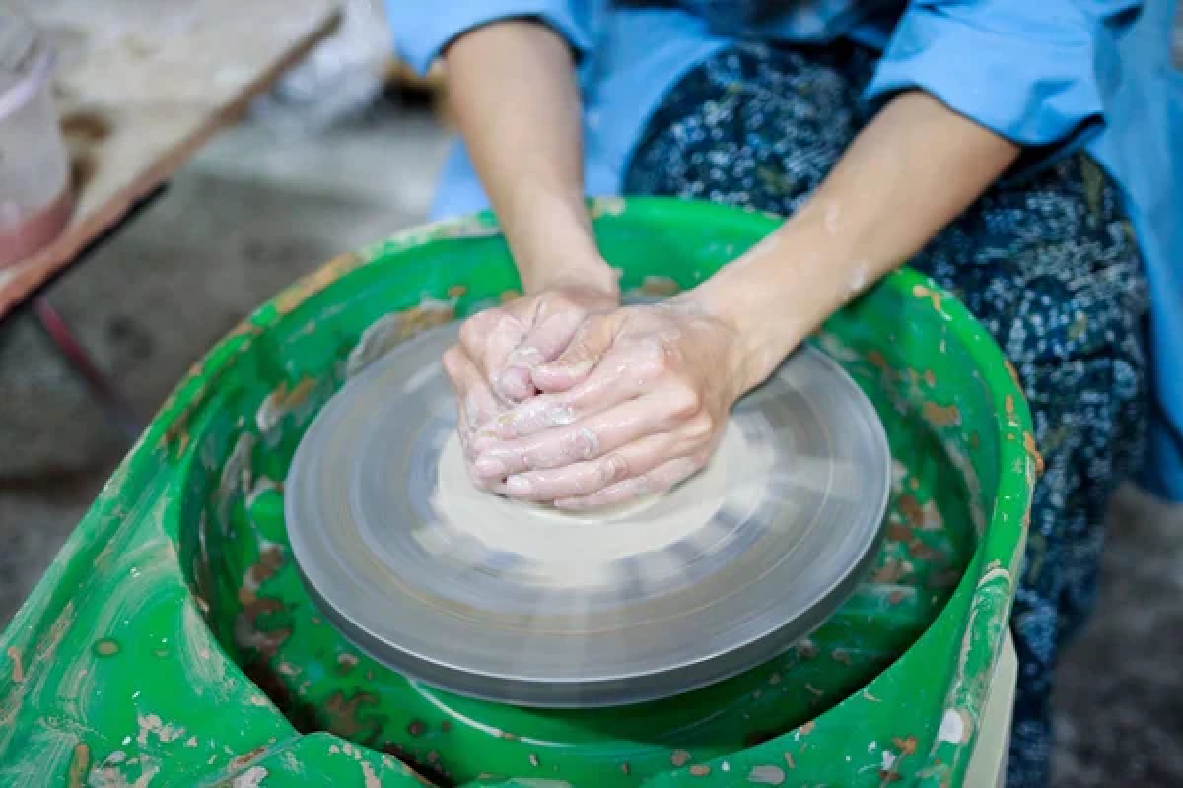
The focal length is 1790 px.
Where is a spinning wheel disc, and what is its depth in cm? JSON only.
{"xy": [582, 568], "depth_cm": 89.5}
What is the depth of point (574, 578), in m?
0.892
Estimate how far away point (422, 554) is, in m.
0.909
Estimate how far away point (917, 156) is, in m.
0.968
